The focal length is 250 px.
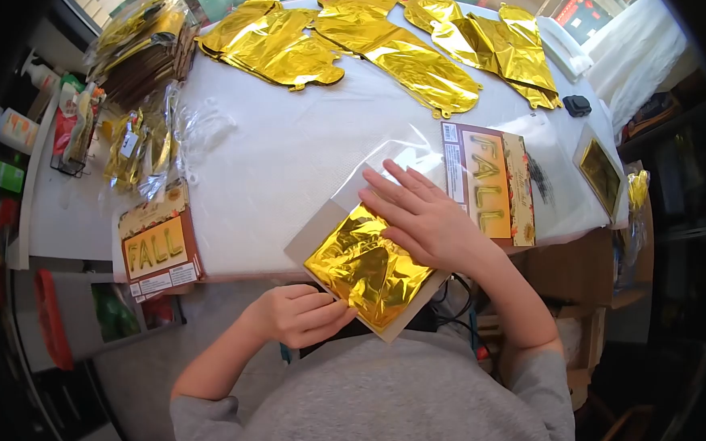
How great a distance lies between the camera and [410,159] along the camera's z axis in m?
0.335

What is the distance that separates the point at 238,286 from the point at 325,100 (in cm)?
97.3

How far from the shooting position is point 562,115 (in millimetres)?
357

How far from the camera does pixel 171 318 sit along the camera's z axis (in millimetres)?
826

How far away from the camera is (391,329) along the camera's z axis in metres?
0.308

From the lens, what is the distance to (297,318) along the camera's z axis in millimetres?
251

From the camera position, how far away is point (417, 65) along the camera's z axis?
0.361 meters

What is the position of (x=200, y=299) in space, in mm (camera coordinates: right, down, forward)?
(-711, 360, 954)

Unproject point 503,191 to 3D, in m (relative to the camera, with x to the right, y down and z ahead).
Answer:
(0.234, -0.048, 0.334)

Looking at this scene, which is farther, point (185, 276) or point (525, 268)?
point (525, 268)

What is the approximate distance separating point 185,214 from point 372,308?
316 mm

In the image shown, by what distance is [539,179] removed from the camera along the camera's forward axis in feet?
1.111

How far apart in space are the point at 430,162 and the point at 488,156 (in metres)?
0.104

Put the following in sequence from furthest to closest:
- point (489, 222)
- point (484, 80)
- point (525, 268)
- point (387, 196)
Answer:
point (525, 268), point (484, 80), point (489, 222), point (387, 196)

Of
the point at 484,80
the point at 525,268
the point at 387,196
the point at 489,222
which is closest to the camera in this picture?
the point at 387,196

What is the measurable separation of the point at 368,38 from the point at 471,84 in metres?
0.207

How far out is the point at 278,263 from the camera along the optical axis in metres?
0.325

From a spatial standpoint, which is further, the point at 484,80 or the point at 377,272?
the point at 484,80

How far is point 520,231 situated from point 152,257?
0.608m

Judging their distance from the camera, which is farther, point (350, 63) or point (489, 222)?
point (350, 63)

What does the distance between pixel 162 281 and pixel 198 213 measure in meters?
0.138

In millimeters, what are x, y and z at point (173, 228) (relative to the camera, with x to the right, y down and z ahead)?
(-289, 10, 323)

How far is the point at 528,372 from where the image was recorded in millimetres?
223
